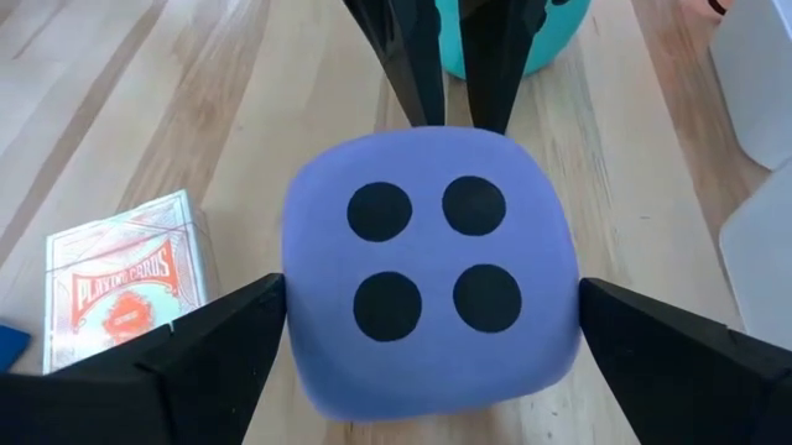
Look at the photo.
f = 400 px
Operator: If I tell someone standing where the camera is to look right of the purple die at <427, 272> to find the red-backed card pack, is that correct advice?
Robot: no
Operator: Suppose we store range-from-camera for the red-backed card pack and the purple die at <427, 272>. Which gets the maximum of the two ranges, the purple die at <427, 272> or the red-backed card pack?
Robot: the red-backed card pack
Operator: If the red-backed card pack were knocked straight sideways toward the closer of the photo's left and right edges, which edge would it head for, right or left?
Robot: left
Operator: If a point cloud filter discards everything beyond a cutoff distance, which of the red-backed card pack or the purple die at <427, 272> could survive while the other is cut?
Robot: the purple die
